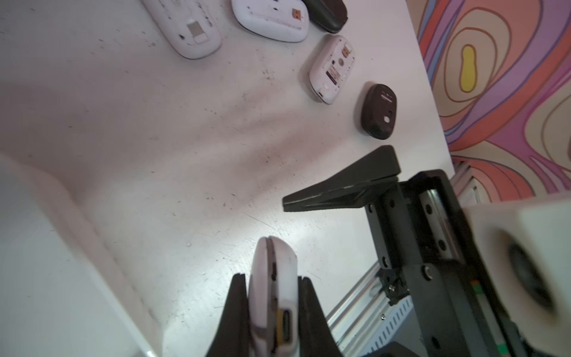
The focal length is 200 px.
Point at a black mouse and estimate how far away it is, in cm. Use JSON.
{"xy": [379, 106], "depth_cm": 33.3}
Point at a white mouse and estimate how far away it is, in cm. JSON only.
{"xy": [272, 290], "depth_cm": 7.4}
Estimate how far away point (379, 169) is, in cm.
14.0
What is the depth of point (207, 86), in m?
0.24
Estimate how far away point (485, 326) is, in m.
0.10
